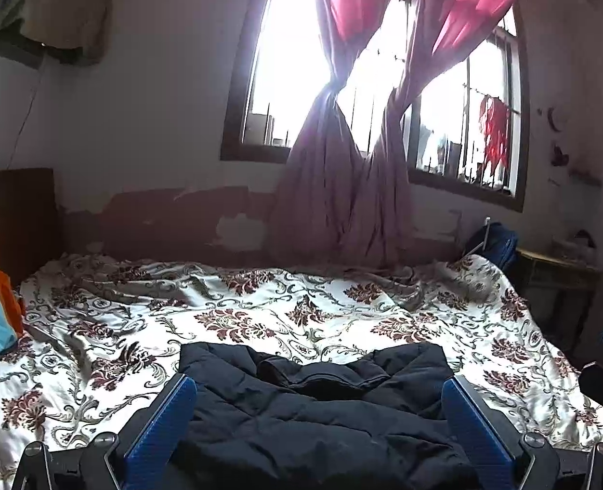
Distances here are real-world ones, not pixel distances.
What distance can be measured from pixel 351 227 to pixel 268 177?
1.371ft

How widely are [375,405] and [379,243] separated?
99.8 centimetres

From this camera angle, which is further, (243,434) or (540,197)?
(540,197)

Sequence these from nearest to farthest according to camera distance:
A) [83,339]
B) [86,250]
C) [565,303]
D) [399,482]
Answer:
[399,482] < [83,339] < [86,250] < [565,303]

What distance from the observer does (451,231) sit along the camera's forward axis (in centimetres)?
145.1

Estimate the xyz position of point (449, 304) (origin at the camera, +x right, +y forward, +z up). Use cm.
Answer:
(59.3, 107.0, -22.4)

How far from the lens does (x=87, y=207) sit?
3.715 feet

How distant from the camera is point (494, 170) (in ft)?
4.88

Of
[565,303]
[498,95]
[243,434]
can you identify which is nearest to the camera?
[243,434]

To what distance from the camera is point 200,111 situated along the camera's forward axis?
1159mm

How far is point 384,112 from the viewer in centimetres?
129.4

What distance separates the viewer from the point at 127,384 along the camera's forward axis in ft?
1.30

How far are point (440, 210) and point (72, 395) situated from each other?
1625 mm

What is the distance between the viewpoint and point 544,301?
5.559ft

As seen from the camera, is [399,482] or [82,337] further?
[82,337]

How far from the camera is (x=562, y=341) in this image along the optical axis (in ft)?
5.29

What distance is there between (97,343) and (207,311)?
0.31 m

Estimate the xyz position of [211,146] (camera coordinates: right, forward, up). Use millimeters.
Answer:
(-389, 1202, 436)

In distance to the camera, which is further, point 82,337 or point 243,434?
point 82,337

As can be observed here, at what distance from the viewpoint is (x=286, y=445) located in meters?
0.29

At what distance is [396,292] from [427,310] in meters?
0.14

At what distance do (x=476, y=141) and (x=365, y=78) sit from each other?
2.468 ft

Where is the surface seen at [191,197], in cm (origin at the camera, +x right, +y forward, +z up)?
(-47.5, 123.1, 21.9)
